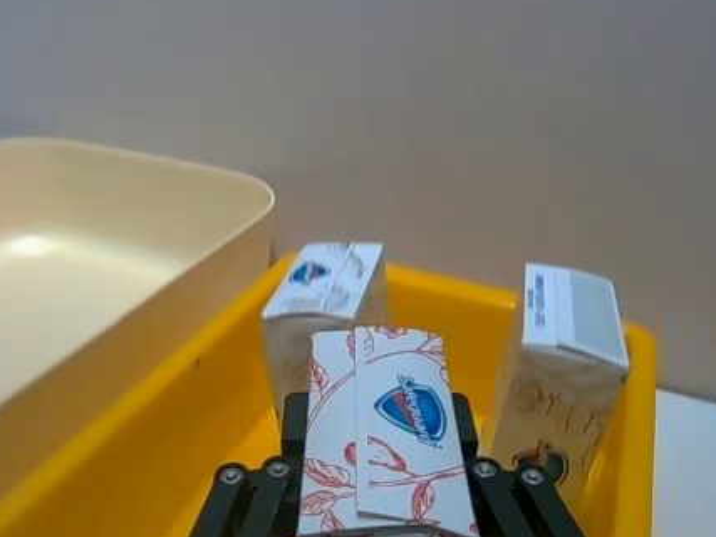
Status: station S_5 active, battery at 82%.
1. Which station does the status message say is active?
Station S_5
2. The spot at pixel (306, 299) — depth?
~23.3 centimeters
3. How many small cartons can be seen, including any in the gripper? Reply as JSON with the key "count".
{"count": 3}
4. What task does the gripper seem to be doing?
Picking or placing a small box
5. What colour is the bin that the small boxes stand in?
The bin is yellow.
